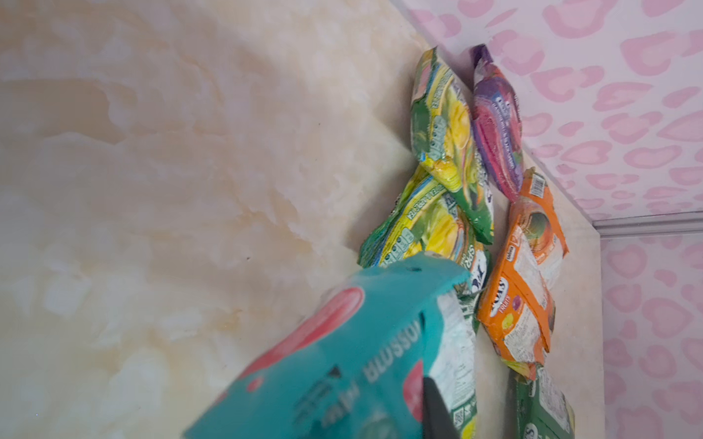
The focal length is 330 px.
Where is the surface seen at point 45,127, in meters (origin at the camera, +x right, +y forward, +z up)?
(-0.135, 0.159, 0.039)

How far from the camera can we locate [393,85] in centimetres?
30.7

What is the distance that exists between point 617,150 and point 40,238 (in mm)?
663

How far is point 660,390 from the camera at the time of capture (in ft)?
1.927

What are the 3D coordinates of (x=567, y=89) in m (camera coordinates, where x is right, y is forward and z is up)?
(0.286, 0.408, 0.161)

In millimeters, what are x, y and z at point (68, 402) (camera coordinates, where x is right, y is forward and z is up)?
(-121, 157, -74)

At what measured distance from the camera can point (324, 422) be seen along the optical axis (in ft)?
0.212

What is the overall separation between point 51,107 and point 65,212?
4.5 centimetres

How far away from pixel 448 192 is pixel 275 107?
0.164 meters

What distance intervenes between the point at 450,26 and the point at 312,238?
0.294 m

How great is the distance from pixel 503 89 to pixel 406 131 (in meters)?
0.132

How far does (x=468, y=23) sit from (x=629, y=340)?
688 mm

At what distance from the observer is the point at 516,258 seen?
365 millimetres

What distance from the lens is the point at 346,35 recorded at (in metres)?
0.275

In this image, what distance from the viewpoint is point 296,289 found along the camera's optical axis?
0.228 meters

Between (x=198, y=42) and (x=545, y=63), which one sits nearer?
(x=198, y=42)

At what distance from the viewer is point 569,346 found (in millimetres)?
520

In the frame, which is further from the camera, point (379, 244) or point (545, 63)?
point (545, 63)

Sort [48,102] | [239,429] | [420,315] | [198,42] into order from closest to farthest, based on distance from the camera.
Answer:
[239,429] < [420,315] < [48,102] < [198,42]

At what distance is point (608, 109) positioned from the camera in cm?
42.3

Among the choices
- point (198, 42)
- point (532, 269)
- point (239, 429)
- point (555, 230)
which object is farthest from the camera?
point (555, 230)

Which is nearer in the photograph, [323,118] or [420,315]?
[420,315]

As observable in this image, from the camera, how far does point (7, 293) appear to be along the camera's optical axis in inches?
5.84
